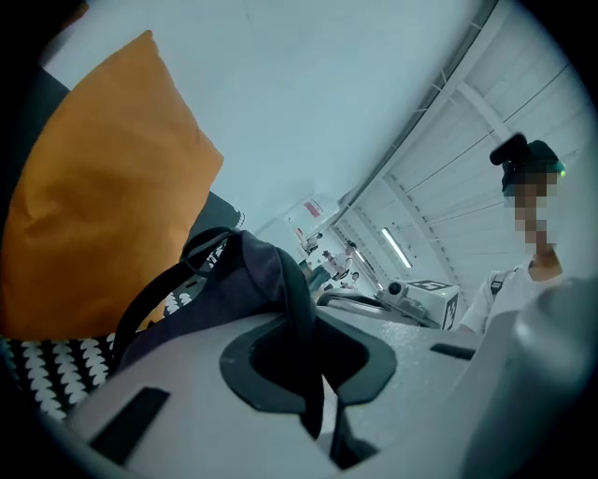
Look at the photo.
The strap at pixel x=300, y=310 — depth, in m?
It's 0.08 metres away.
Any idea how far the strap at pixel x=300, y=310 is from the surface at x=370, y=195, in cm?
approx 390 centimetres
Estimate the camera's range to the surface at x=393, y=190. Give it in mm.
Somewhere near 2337 millimetres.
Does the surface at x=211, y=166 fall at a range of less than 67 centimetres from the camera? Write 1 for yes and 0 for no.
1
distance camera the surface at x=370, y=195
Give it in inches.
Approximately 132 inches.
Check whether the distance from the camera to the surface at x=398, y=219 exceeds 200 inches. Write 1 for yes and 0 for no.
0
